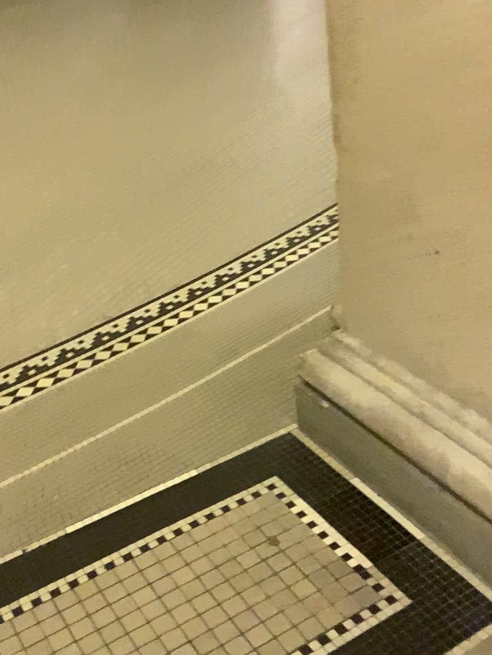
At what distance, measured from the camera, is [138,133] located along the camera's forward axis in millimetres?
4631

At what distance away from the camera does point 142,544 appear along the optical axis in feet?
6.37

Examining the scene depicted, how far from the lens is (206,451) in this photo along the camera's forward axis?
7.25ft

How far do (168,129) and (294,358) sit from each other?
97.2 inches

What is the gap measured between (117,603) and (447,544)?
0.67 metres

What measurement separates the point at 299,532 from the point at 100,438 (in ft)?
2.07

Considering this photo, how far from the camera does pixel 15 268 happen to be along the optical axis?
329 cm

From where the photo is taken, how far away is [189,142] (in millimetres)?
4429

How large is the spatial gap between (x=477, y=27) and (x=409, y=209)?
41cm

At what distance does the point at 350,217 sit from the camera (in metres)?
1.89

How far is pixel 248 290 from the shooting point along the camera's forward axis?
295 cm

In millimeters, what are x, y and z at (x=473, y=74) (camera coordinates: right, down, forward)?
(371, -413, 1444)

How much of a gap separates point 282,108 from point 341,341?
9.62 feet

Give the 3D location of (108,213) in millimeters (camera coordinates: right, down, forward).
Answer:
(-564, -467, 3685)

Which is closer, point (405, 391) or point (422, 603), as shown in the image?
point (422, 603)

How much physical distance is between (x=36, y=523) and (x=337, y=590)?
2.32 feet

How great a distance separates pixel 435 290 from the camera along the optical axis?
174cm

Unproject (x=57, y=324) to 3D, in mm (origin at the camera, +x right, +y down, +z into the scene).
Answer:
(-600, -12, 2877)

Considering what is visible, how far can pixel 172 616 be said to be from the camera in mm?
1753
